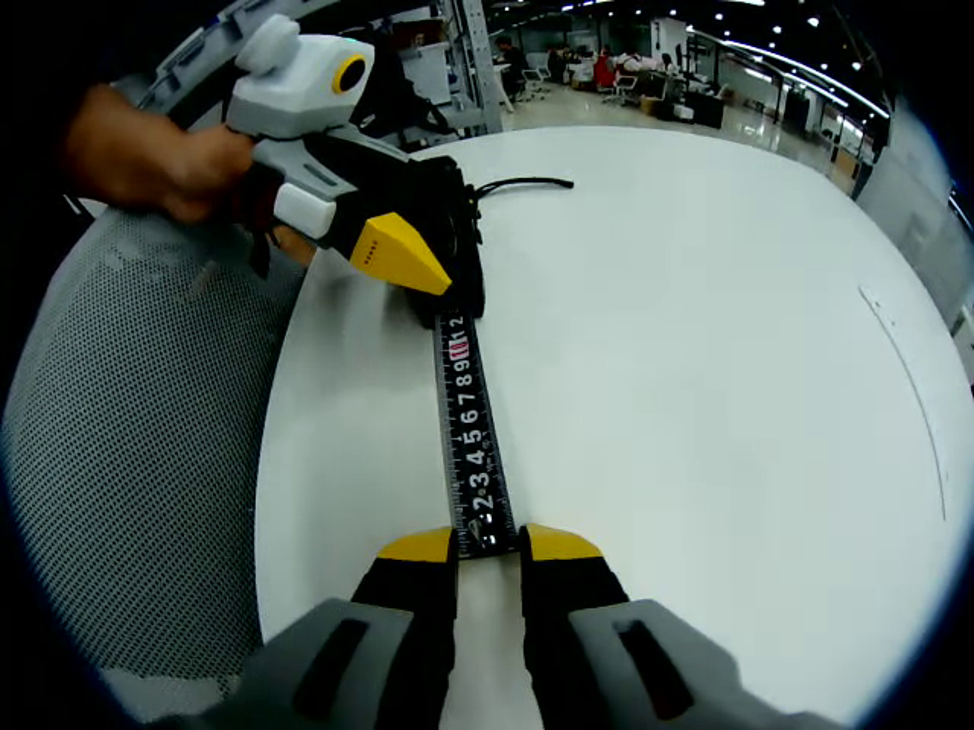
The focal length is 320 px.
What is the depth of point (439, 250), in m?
0.152
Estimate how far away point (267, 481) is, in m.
0.152
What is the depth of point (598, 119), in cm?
253.4
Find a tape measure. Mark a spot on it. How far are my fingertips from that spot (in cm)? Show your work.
Where the fingertips would meet: pixel (502, 522), depth: about 12.5 cm
Tape measure: pixel (484, 525), depth: about 11.5 cm
Forward = object depth - fingertip depth = 11.5 - 12.5 = -1.0 cm
Right of the fingertips: about -0.7 cm
Down from the fingertips: about -0.4 cm
Straight-line distance = sqrt(forward^2 + right^2 + down^2) = sqrt((-1.0)^2 + (-0.7)^2 + (-0.4)^2) = 1.3 cm
